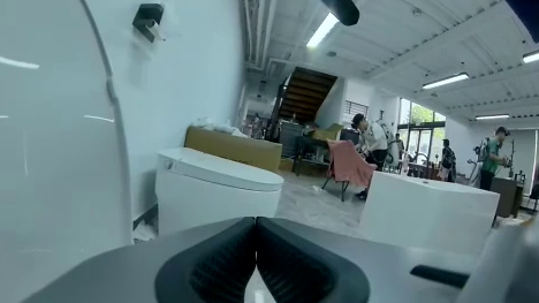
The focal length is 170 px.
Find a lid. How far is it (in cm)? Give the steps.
Pixel: (192, 164)
Edges: (159, 154), (280, 187)
Size in the image = sqrt((280 - 159)^2 + (187 - 154)^2) = 125 px
Physical size: about 65.2 cm
Depth = focal length * physical size / size in the image = 170 * 65.2 / 125 = 88.7 cm
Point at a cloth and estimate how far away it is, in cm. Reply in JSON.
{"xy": [346, 165], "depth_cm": 243.2}
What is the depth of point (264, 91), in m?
4.562
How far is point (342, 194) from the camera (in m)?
2.488
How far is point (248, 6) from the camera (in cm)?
232.0
